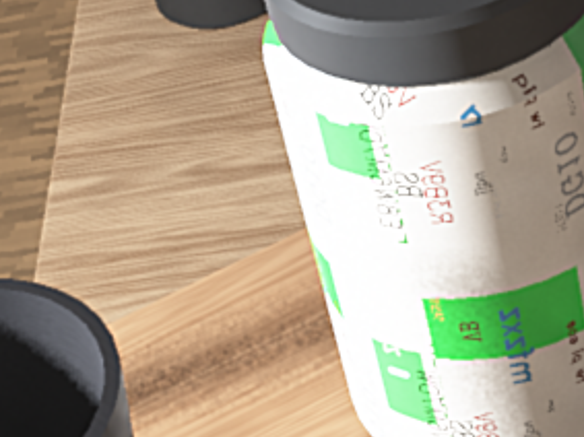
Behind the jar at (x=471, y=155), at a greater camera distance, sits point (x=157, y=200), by 23.3 inches.
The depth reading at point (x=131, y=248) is 38.8 inches.
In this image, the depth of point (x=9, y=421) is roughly 17.1 inches.
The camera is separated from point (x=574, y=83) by 16.4 inches.
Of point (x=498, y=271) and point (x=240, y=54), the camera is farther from point (x=240, y=54).
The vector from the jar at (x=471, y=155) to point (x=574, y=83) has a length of 0.9 inches.
